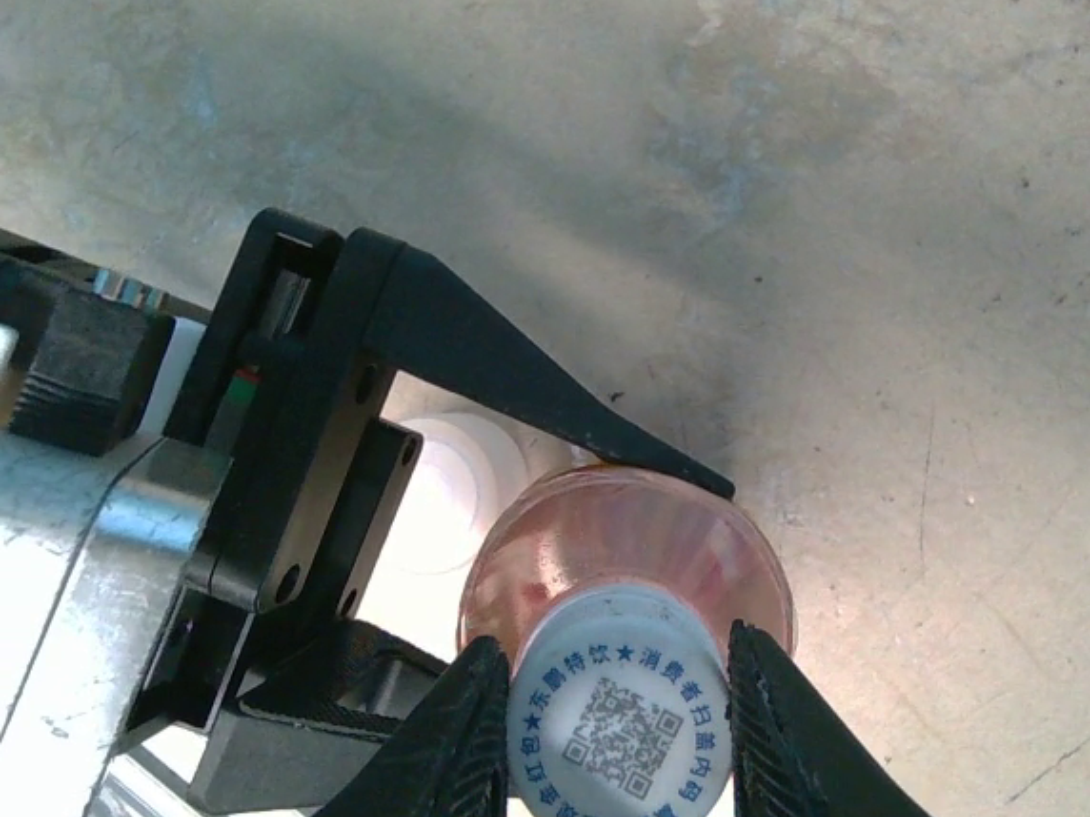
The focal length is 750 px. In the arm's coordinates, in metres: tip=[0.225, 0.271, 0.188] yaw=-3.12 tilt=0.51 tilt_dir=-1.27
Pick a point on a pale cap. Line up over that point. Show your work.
Pale cap: at (620, 728)
Where the gripper would land: (621, 672)
Gap right in the image ≈ 0.001 m
Gap up in the image ≈ -0.004 m
Image right, in the arm's axes = (cos(yaw), sin(yaw)) = (cos(-3.12), sin(-3.12)) = (-1.000, -0.022)
Image up, in the arm's axes = (-sin(yaw), cos(yaw)) = (0.022, -1.000)
Move = gap right × image right + gap up × image up = 0.001 × (-1.000, -0.022) + (-0.004) × (0.022, -1.000) = (-0.001, 0.004) m
Goal = tip + move = (0.225, 0.271) + (-0.001, 0.004) = (0.224, 0.275) m
Length of the move = √((-0.001)² + 0.004²) = 0.004 m
Lined up before the move (within 0.02 m)? 0.004 < 0.02, so yes
